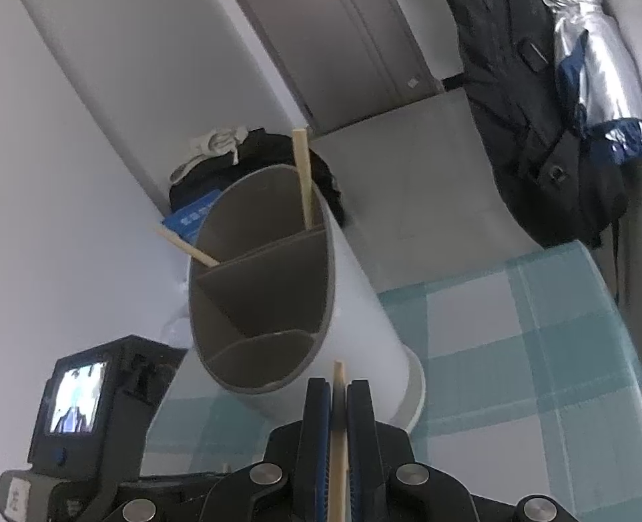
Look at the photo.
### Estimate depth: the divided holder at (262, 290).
roughly 25.6cm

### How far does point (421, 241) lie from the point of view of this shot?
roughly 118.6cm

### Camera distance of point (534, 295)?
roughly 29.3cm

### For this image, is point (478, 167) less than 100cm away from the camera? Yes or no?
no

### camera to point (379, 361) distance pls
roughly 23.2cm

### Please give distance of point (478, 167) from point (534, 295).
roughly 120.0cm

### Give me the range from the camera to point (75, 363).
roughly 21.8cm

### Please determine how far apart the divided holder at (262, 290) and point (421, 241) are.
roughly 99.0cm

